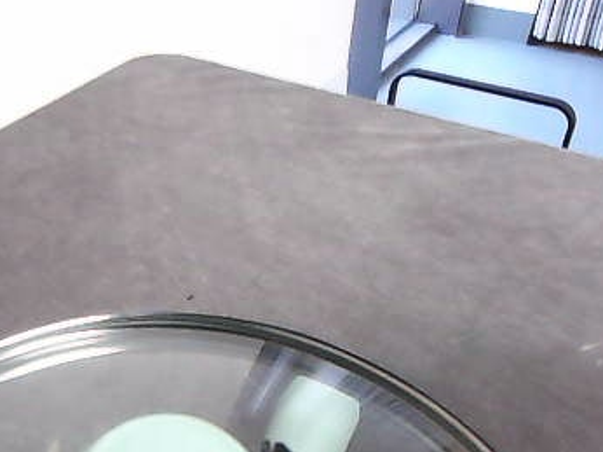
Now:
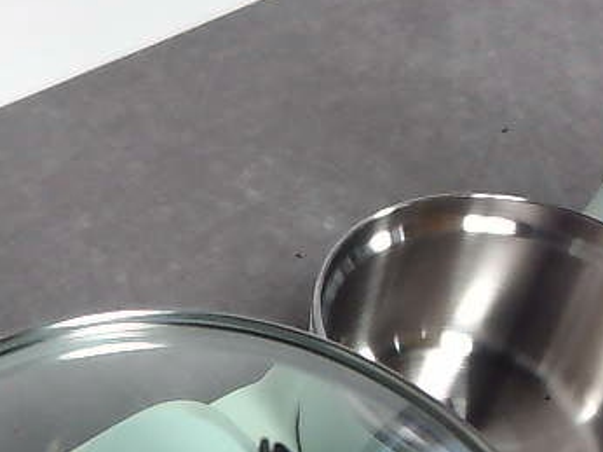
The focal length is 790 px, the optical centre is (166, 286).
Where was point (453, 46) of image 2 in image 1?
[124, 206]
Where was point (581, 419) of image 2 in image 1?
out of view
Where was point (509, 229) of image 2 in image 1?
out of view
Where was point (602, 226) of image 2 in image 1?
out of view
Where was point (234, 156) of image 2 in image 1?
out of view
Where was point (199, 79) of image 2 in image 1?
out of view
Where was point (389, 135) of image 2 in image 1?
hidden
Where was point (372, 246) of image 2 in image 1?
out of view
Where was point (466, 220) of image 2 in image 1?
out of view
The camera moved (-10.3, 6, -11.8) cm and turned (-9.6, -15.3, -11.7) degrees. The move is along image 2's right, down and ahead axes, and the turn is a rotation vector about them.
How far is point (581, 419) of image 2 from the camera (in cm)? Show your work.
In image 1: out of view, so can't triangulate
Estimated depth ≈ 36.7 cm
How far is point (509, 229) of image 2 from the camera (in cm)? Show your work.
In image 1: out of view, so can't triangulate
Estimated depth ≈ 36.5 cm
